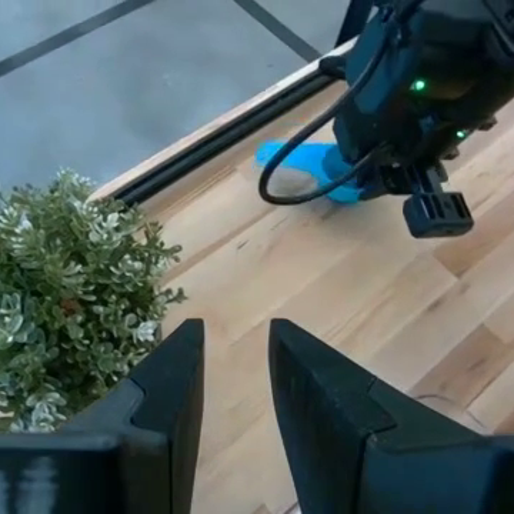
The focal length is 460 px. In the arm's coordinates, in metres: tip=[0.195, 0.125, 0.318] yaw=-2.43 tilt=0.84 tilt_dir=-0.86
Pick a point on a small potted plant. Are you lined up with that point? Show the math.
Small potted plant: at (40, 306)
Where the gripper would land if lowered straight down: (212, 463)
Gap right in the image ≈ -0.094 m
Gap up in the image ≈ 0.058 m
Image right, in the arm's axes = (cos(yaw), sin(yaw)) = (cos(-2.43), sin(-2.43)) = (-0.757, -0.653)
Image up, in the arm's axes = (-sin(yaw), cos(yaw)) = (0.653, -0.757)
Move = gap right × image right + gap up × image up = -0.094 × (-0.757, -0.653) + 0.058 × (0.653, -0.757) = (0.109, 0.017) m
Target = tip + move = (0.195, 0.125) + (0.109, 0.017) = (0.304, 0.142) m
Length of the move = √(0.109² + 0.017²) = 0.110 m
Lined up (within 0.02 m)? 0.110 ≥ 0.02, so no
